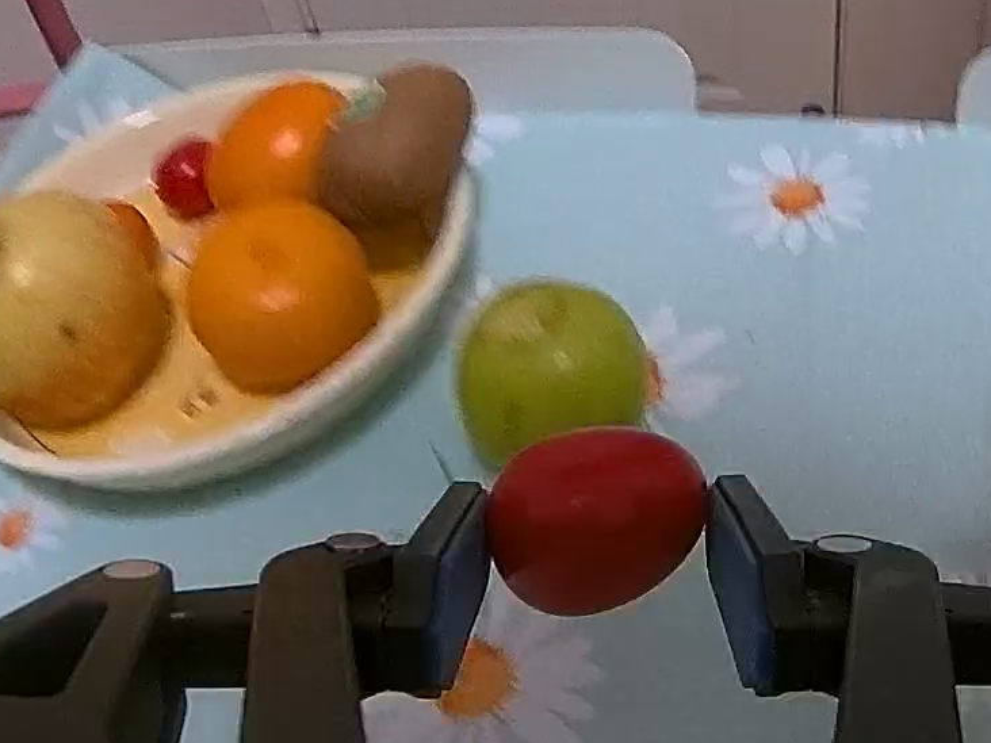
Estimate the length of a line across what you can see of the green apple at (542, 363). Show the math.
Physical size ~ 5.0 cm
Edge pixels: (456, 390), (638, 334)
Size in the image = sqrt((638 - 456)**2 + (390 - 334)**2) = 190 px
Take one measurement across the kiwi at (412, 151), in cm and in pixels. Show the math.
Physical size ~ 4.1 cm
Edge pixels: (336, 122), (457, 169)
Size in the image = sqrt((457 - 336)**2 + (169 - 122)**2) = 130 px
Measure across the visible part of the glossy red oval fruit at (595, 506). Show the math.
Physical size ~ 2.7 cm
Edge pixels: (585, 429), (610, 607)
Size in the image = sqrt((610 - 585)**2 + (607 - 429)**2) = 180 px
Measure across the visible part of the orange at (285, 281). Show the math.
Physical size ~ 5.6 cm
Edge pixels: (203, 346), (349, 232)
Size in the image = sqrt((349 - 203)**2 + (346 - 232)**2) = 185 px
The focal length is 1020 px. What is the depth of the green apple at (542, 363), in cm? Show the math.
Depth = focal length * physical size / size in the image = 1020 * 5.0 / 190 = 26.8 cm
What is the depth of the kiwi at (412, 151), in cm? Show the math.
Depth = focal length * physical size / size in the image = 1020 * 4.1 / 130 = 32.2 cm
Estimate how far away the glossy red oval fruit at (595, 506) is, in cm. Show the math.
Depth = focal length * physical size / size in the image = 1020 * 2.7 / 180 = 15.3 cm
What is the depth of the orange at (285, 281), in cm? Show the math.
Depth = focal length * physical size / size in the image = 1020 * 5.6 / 185 = 30.9 cm
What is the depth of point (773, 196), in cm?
36.2
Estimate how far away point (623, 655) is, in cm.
24.0
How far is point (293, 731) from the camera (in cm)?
6.8
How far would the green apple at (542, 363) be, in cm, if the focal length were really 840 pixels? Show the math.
Depth = focal length * physical size / size in the image = 840 * 5.0 / 190 = 22.1 cm
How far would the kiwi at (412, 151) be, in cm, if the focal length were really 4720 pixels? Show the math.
Depth = focal length * physical size / size in the image = 4720 * 4.1 / 130 = 148.9 cm
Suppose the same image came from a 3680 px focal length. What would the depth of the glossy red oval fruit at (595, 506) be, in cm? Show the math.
Depth = focal length * physical size / size in the image = 3680 * 2.7 / 180 = 55.2 cm
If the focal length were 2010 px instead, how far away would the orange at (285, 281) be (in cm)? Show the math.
Depth = focal length * physical size / size in the image = 2010 * 5.6 / 185 = 60.8 cm
